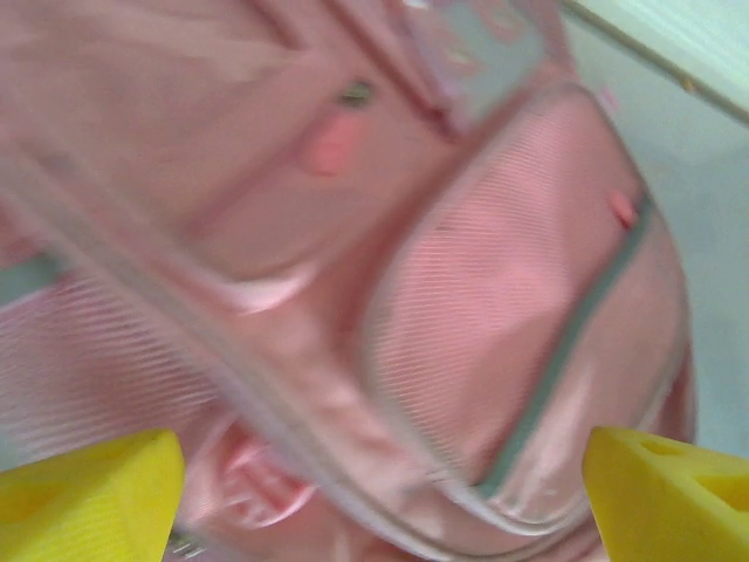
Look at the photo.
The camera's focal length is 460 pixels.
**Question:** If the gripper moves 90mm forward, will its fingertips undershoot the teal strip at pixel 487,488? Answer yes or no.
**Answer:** no

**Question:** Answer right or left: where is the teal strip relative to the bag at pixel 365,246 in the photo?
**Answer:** right

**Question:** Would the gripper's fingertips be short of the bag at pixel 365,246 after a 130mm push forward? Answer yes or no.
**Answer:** no

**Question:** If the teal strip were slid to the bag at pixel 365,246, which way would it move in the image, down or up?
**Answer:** up

